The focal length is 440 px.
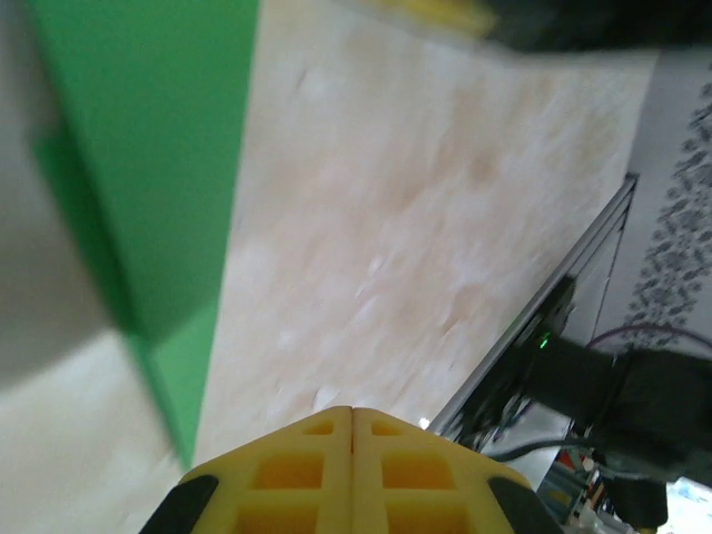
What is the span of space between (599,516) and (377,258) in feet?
9.584

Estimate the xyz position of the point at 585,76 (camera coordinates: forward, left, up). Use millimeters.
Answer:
(283, -155, 127)

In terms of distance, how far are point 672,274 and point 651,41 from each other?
0.628 metres

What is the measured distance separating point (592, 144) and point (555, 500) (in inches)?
108.29

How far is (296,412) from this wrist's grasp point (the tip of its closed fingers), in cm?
7.6

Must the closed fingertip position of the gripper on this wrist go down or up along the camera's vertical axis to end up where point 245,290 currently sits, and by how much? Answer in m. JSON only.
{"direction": "up", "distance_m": 0.028}

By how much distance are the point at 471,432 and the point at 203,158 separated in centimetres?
29.6

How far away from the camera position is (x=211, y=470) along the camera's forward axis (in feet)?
0.218

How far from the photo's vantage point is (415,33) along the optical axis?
14.5 centimetres

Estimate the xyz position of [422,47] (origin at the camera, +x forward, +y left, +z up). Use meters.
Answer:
(0.150, -0.025, 0.077)

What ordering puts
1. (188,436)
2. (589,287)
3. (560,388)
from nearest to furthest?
(188,436)
(560,388)
(589,287)

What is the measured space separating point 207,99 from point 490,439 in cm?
36.0

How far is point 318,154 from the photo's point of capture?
13.1 centimetres

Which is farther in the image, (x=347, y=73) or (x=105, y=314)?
(x=347, y=73)

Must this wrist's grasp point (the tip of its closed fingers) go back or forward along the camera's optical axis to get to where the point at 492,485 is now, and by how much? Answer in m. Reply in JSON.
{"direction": "back", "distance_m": 0.032}

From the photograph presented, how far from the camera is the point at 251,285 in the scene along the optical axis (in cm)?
12.8

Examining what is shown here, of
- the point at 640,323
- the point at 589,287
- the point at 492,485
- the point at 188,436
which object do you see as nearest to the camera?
the point at 492,485

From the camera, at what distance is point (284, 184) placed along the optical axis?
124 millimetres

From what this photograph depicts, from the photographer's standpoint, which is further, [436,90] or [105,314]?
[436,90]

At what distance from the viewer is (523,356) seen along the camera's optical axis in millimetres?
355

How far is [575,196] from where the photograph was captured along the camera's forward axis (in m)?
0.357

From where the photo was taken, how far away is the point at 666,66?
1.507 feet

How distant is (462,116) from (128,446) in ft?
0.553

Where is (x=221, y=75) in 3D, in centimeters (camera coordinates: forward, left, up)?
(9.9, 2.9, 4.5)

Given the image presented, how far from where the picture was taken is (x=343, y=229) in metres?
0.150

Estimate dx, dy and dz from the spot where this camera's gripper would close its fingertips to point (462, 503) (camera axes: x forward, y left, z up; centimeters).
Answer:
(-3.5, -1.5, 0.3)

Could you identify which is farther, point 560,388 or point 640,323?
point 640,323
